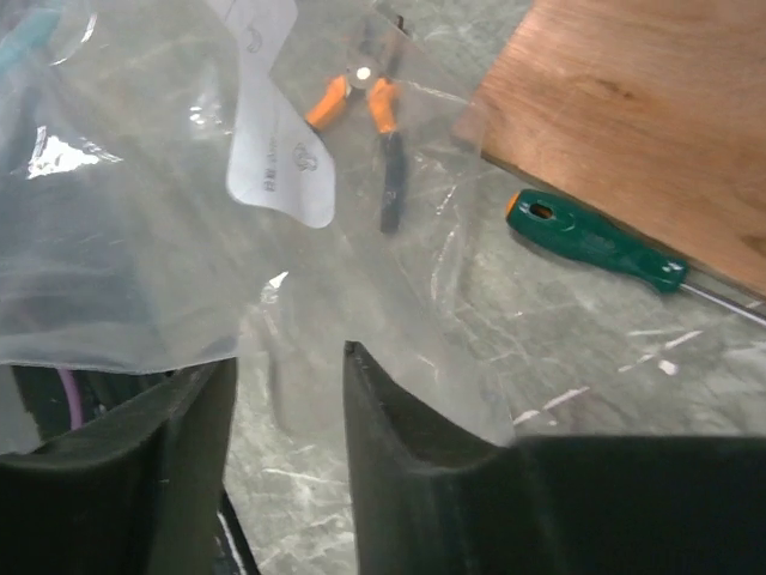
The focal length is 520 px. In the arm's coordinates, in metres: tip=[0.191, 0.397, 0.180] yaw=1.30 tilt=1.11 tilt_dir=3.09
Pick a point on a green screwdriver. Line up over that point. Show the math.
Green screwdriver: pixel (571, 230)
Going straight down, the gripper lands at: (414, 369)
Gap right in the image ~ 0.085 m
Gap up in the image ~ 0.066 m
Image right, in the arm's axes = (cos(yaw), sin(yaw)) = (cos(1.30), sin(1.30)) = (0.267, 0.964)
Image up, in the arm's axes = (-sin(yaw), cos(yaw)) = (-0.964, 0.267)
Move = gap right * image right + gap up * image up = 0.085 * (0.267, 0.964) + 0.066 * (-0.964, 0.267) = (-0.041, 0.100) m
New position = tip + move = (0.191, 0.397) + (-0.041, 0.100) = (0.150, 0.497) m
Length of the move = sqrt((-0.041)**2 + 0.100**2) = 0.108 m
Already lined up (within 0.02 m)? 0.108 >= 0.02, so no
